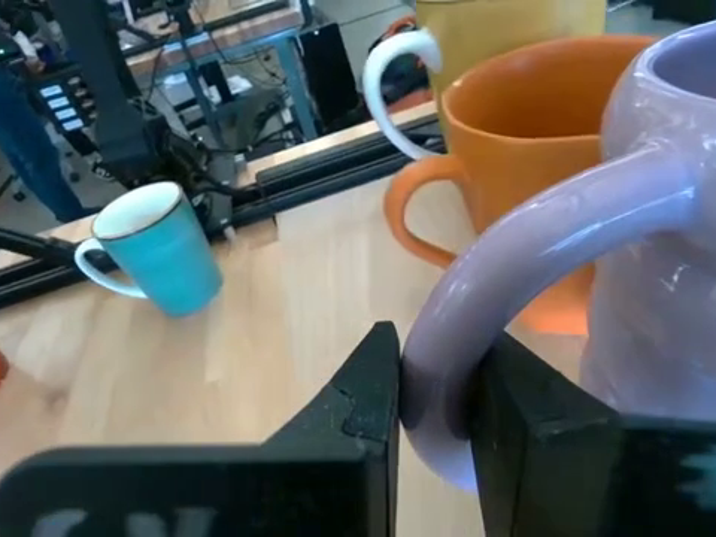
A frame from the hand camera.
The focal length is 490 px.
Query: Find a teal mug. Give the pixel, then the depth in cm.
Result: (167,246), 47.1 cm
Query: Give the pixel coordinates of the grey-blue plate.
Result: not in this picture
